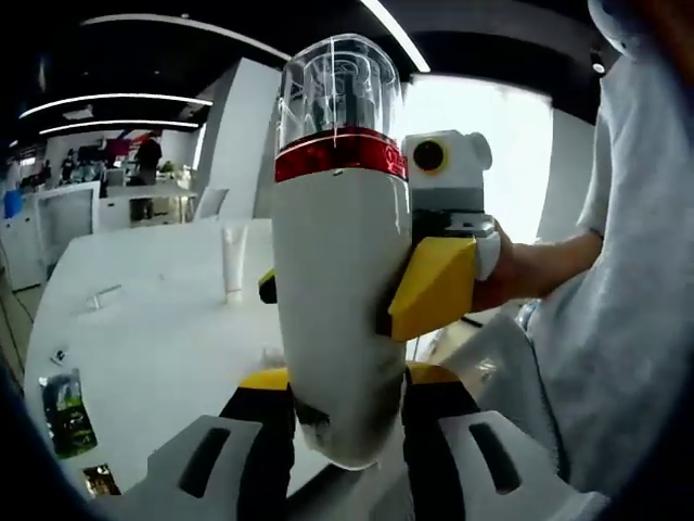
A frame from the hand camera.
Comparing the point at x=222, y=141 with the point at x=255, y=320, the nearer to the camera is the point at x=255, y=320.
The distance between the lens and the point at x=229, y=365 is 30.2 cm.
Of the point at x=332, y=330 and the point at x=201, y=384, the one nearer the lens is the point at x=332, y=330.
The distance from the camera to the point at x=500, y=141 is 181.8 cm.
